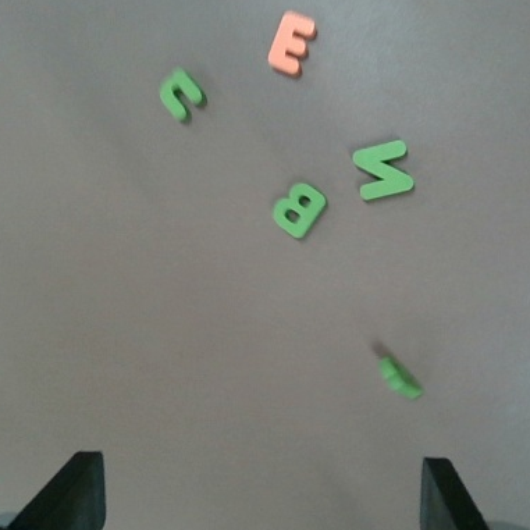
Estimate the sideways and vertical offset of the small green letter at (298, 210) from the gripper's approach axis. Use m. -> right: 0.010 meters and up: 0.089 meters
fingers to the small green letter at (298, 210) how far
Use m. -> 0.203 meters
